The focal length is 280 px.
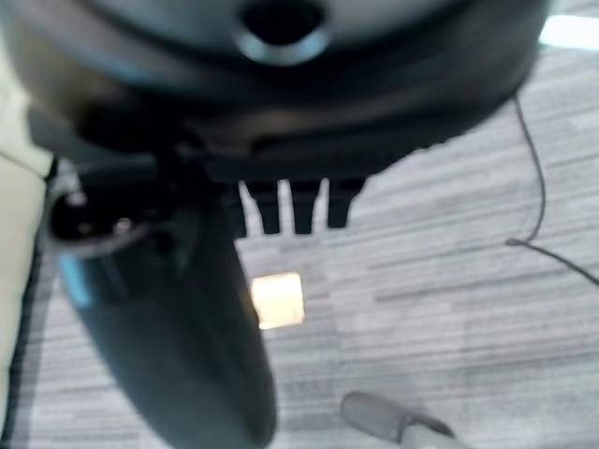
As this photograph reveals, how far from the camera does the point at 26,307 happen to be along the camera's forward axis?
0.82 metres

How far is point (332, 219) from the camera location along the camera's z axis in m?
0.14

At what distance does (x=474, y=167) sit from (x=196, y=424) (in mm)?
703

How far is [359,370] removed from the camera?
1.871ft

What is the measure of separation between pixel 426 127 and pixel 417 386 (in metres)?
0.60

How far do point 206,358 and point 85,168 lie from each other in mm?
59

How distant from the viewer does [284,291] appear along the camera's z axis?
668 mm

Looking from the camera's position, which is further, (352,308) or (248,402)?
(352,308)

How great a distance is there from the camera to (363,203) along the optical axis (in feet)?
2.21

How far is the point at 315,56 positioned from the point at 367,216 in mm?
632

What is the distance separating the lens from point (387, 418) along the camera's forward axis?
533 millimetres

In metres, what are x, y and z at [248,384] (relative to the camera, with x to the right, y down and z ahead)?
(-0.018, 0.054, 0.101)

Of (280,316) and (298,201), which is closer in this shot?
(298,201)

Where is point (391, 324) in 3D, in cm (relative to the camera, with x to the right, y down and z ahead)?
(19.1, 18.5, 57.8)

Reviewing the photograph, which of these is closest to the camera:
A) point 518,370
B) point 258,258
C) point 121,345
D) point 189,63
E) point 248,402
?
point 189,63

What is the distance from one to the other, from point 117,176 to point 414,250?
2.032 feet

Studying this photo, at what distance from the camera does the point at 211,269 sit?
0.260ft

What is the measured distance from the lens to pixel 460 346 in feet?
1.76

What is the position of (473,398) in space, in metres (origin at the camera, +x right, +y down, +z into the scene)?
(0.315, 0.295, 0.508)

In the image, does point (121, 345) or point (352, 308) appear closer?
point (121, 345)

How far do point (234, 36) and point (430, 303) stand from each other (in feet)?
2.02

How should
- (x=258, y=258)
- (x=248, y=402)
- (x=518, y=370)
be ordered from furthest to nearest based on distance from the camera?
(x=258, y=258)
(x=518, y=370)
(x=248, y=402)

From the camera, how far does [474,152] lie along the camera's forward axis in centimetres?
62.8
